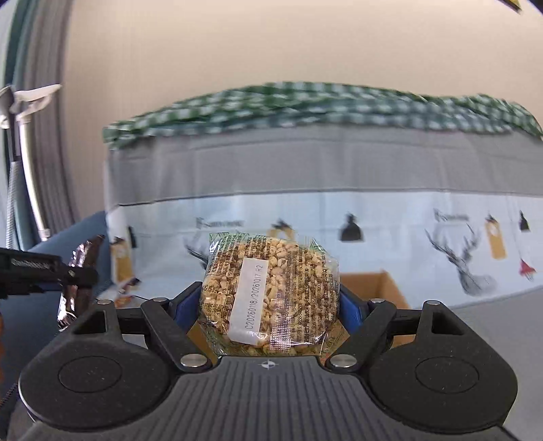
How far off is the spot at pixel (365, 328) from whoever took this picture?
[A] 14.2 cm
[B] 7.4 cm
B
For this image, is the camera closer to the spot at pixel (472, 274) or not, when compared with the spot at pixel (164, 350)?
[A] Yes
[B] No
B
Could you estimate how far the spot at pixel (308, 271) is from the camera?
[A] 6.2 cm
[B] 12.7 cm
B
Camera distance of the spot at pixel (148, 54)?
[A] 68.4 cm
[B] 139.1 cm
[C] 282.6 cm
A
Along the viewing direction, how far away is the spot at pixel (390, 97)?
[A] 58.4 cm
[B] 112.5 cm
A
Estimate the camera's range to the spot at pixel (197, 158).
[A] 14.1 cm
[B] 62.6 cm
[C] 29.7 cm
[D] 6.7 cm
B
